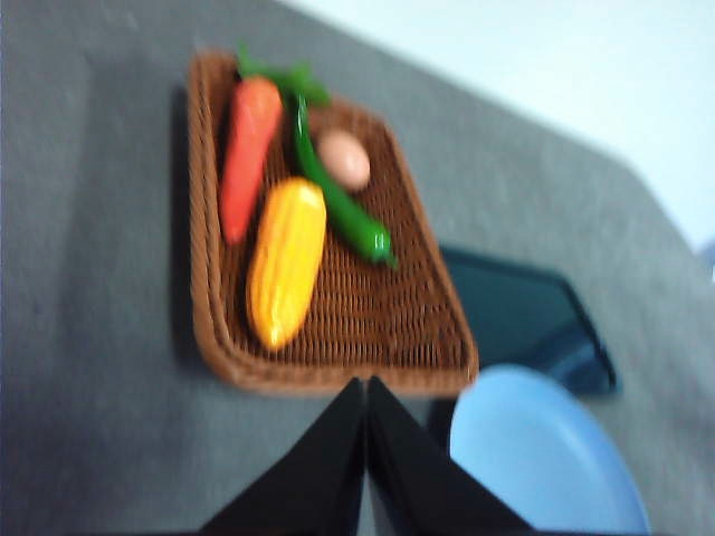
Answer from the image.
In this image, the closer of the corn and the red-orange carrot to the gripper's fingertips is the corn.
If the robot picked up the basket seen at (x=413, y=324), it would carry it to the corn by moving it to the left in the frame.
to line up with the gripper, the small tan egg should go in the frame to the right.
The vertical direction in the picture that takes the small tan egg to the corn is down.
